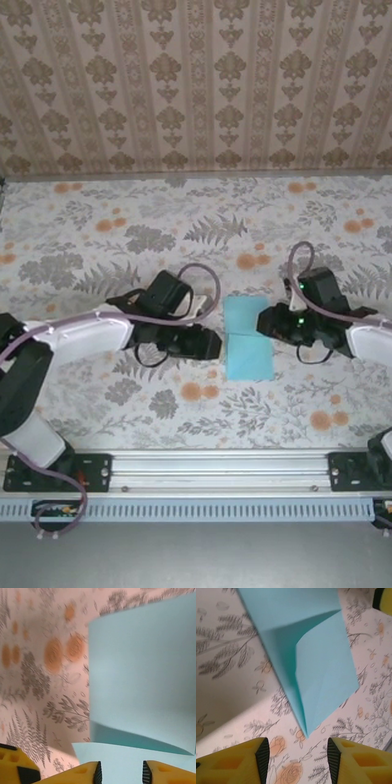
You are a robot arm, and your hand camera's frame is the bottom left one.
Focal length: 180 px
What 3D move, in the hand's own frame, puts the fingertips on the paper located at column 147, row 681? right 0.8 inches / up 1.0 inches / forward 2.3 inches
